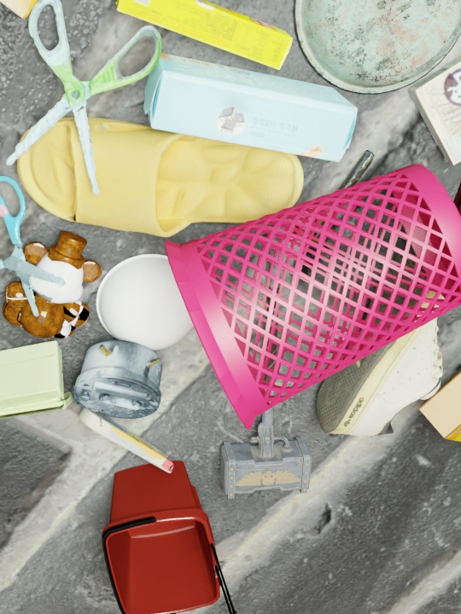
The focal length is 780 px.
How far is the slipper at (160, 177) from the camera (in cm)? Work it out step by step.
Opposite edges: (21, 155), (291, 206)
Physical size across the line of sight ≈ 24.9 cm
Apparent size = √((291 - 21)² + (206 - 155)²) = 275 px
Depth = focal length · physical size / apparent size = 780 · 24.9 / 275 = 70.6 cm
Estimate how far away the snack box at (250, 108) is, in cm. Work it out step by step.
Opposite edges: (144, 89), (355, 126)
Physical size across the line of sight ≈ 18.5 cm
Apparent size = √((355 - 144)² + (126 - 89)²) = 214 px
Depth = focal length · physical size / apparent size = 780 · 18.5 / 214 = 67.4 cm
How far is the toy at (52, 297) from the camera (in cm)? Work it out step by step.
Opposite edges: (62, 230), (61, 339)
Physical size across the line of sight ≈ 10.6 cm
Apparent size = √((62 - 61)² + (339 - 230)²) = 109 px
Depth = focal length · physical size / apparent size = 780 · 10.6 / 109 = 75.9 cm
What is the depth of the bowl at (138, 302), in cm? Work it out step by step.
Opposite edges: (126, 258), (161, 349)
Physical size across the line of sight ≈ 9.9 cm
Apparent size = √((161 - 126)² + (349 - 258)²) = 97 px
Depth = focal length · physical size / apparent size = 780 · 9.9 / 97 = 79.6 cm
